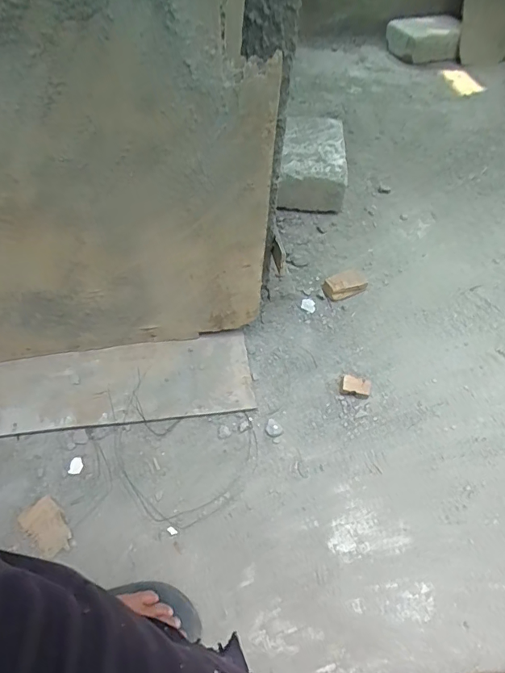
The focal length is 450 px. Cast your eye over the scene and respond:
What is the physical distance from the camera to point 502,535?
69.2 centimetres

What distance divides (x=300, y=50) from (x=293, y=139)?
86.4 centimetres

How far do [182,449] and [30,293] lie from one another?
0.356 metres

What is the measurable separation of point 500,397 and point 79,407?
770 mm

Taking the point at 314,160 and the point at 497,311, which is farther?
the point at 314,160

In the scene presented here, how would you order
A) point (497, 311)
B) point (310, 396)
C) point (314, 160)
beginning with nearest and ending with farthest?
point (310, 396) → point (497, 311) → point (314, 160)

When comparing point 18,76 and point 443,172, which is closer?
point 18,76

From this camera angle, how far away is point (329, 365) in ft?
2.860

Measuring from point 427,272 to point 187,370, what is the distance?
2.009ft

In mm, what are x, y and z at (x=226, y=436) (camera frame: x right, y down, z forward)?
(-45, 173, 773)

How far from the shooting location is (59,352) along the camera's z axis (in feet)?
2.706

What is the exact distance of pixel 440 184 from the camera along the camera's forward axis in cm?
127.2

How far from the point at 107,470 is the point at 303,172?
31.52 inches

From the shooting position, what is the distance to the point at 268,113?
1.814ft

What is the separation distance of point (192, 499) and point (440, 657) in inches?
15.65

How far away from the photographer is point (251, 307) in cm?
82.6

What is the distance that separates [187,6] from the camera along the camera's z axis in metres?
0.480

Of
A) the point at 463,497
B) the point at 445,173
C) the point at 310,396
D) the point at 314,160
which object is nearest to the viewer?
the point at 463,497

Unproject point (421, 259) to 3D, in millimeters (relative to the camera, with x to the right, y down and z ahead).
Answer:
(405, -184, 1075)

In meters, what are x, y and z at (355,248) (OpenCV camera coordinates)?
(0.248, -0.213, 1.083)

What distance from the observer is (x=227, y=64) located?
518 millimetres

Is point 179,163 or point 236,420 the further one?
point 236,420

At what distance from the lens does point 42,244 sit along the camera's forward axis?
658 mm
